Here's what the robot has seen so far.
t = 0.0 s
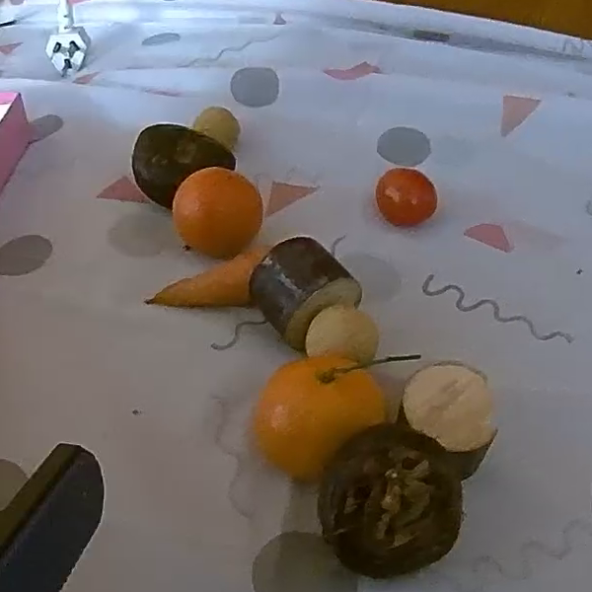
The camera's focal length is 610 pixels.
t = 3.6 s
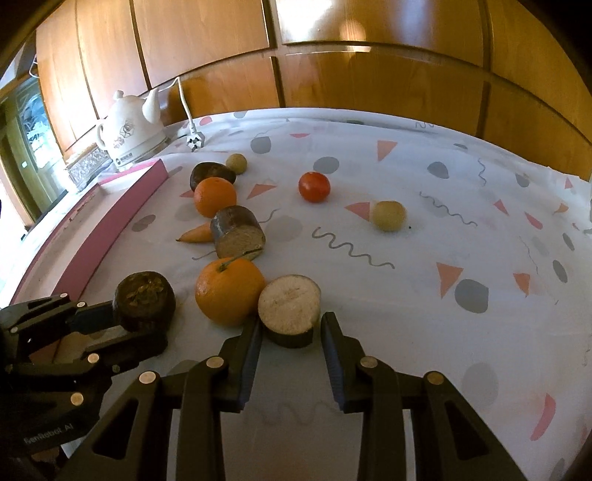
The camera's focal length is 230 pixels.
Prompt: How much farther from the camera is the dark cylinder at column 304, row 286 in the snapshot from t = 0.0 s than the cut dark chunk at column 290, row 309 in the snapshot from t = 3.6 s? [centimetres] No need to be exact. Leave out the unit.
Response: 10

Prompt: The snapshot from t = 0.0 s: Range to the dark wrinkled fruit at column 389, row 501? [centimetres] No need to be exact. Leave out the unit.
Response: 15

